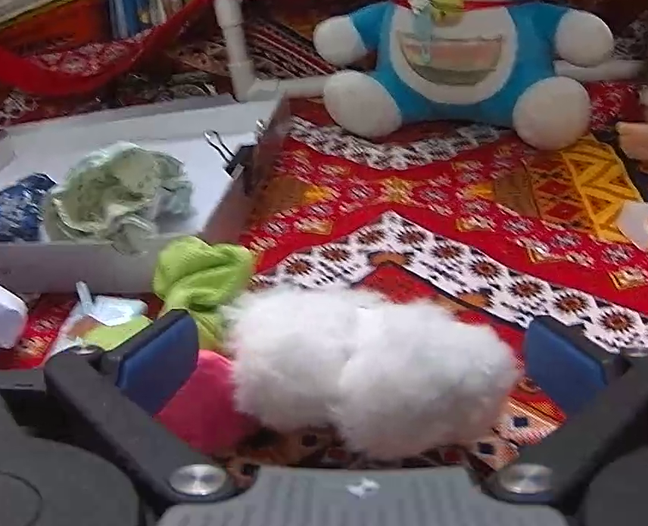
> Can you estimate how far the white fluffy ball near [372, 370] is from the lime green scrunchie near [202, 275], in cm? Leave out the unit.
9.3
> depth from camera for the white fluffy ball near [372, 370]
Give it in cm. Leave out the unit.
12.6
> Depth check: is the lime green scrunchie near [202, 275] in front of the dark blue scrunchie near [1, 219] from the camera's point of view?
yes
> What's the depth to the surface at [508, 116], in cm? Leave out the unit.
37.5
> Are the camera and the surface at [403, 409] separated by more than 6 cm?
yes
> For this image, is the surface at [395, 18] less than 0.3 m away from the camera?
no
